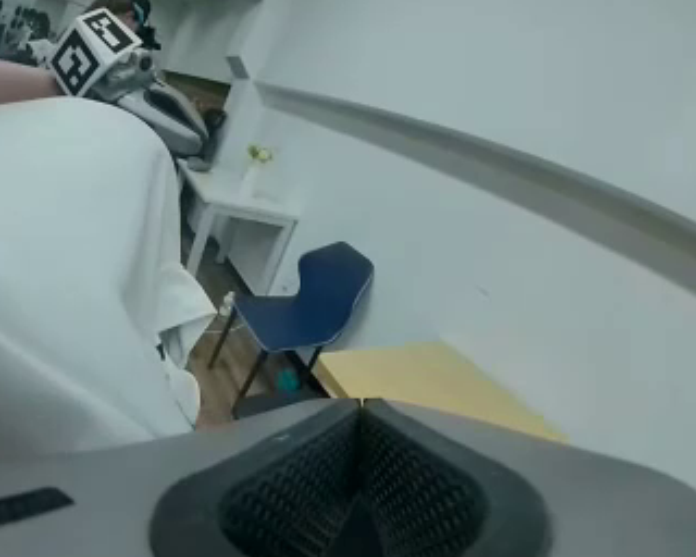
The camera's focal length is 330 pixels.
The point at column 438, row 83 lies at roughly 3.8 ft from the camera.
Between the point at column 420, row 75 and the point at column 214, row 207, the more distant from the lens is the point at column 214, row 207.
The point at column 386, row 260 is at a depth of 4.9 ft.
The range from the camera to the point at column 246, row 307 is 5.1 ft.
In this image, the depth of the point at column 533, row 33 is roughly 2.8 ft.
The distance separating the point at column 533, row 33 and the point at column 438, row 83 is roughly 1.3 ft.
